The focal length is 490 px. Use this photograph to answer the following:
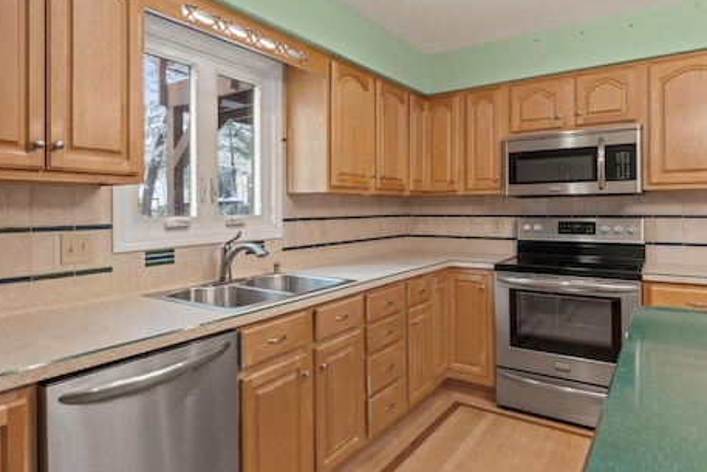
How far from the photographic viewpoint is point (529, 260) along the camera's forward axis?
317 centimetres

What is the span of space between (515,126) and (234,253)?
6.88 ft

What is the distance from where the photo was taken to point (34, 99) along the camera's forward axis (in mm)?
1298

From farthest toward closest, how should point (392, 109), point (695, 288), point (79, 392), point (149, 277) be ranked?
point (392, 109) → point (695, 288) → point (149, 277) → point (79, 392)

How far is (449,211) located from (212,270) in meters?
2.18

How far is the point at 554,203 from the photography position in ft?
11.3

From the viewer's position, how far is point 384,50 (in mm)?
3062

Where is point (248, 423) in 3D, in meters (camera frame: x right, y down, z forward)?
(-0.36, 0.64, 1.68)

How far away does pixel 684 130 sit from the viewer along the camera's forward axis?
2823 mm

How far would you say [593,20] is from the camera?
9.95 ft

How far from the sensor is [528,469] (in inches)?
95.1

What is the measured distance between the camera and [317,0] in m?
2.46

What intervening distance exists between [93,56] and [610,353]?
9.25ft

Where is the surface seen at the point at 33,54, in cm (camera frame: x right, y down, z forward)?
(-90, -51, 128)

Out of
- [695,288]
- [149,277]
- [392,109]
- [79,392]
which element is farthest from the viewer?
[392,109]

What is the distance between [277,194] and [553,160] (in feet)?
5.67

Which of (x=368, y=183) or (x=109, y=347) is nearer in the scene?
(x=109, y=347)

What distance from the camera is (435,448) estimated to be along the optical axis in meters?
2.58

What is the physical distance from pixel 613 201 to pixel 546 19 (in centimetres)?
121

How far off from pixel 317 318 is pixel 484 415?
5.00 feet

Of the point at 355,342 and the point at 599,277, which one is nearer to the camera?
the point at 355,342

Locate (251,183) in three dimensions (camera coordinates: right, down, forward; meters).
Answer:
(-0.55, -0.28, 2.58)

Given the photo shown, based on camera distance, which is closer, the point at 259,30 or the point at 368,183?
the point at 259,30
